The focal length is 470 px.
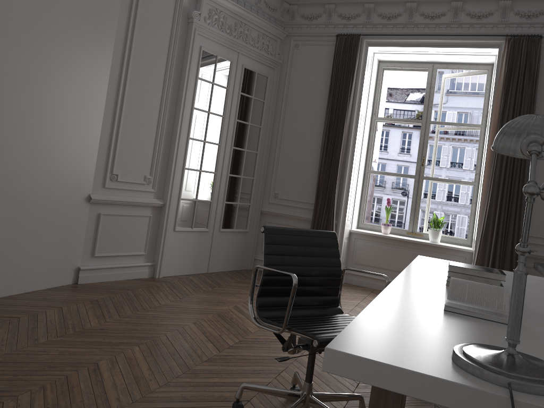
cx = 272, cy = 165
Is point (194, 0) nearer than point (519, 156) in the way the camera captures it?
No

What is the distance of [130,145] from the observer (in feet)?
15.1

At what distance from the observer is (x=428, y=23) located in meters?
5.58

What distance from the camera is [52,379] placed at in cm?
238

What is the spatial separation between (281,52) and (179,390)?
475 centimetres

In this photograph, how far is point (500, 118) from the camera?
5.11m

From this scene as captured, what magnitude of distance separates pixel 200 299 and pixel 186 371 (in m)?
1.58

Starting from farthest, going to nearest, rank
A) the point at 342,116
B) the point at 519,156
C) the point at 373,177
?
the point at 373,177 > the point at 342,116 > the point at 519,156

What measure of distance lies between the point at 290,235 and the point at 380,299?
69cm

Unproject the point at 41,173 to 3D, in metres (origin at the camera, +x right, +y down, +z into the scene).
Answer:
(-1.86, 0.07, 3.78)

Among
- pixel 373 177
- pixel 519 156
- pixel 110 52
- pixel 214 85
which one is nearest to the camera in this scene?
pixel 519 156

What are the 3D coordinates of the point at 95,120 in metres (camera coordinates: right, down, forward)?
(-1.60, -0.41, 4.25)

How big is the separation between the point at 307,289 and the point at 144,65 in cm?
312

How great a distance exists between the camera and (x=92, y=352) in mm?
2781

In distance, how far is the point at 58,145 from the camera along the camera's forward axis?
3.90 meters

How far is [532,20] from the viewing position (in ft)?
17.0

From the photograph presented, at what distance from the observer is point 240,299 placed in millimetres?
4476

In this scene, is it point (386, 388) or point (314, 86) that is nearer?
point (386, 388)

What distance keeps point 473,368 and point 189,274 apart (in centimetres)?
444

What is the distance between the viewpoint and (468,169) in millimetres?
8591

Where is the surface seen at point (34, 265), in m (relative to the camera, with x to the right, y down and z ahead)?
(-1.93, 0.81, 3.82)

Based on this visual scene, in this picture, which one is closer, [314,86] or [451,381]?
[451,381]

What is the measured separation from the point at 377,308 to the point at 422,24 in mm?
4753
